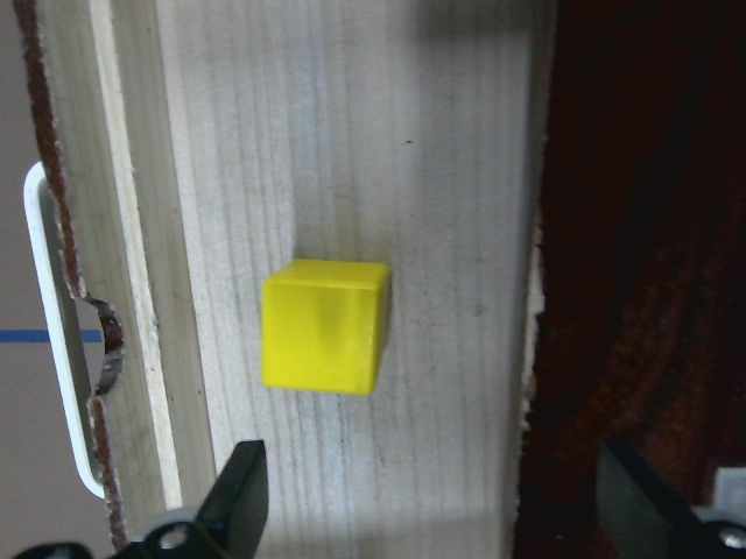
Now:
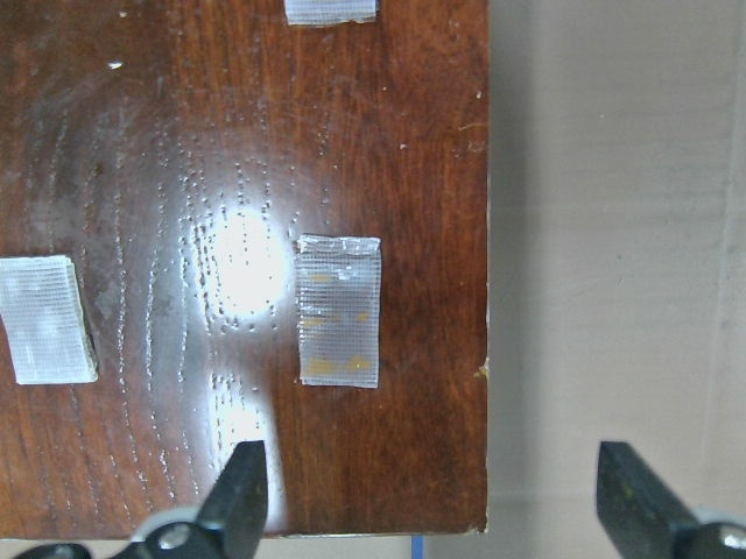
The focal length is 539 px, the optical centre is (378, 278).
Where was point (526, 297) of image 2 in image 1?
out of view
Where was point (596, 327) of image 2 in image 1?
out of view
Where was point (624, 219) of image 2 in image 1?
out of view
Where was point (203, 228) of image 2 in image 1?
out of view
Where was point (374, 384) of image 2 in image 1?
out of view
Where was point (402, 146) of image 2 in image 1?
out of view
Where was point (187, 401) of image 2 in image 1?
out of view
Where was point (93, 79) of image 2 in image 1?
out of view
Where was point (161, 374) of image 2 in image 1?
out of view
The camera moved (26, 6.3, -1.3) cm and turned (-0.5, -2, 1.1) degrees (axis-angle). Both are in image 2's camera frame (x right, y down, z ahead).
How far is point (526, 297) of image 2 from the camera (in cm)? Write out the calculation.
Same point in image 1: out of view, so can't triangulate
Estimated depth ≈ 37.4 cm
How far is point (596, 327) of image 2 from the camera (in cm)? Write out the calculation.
Same point in image 1: out of view, so can't triangulate
Estimated depth ≈ 37.7 cm
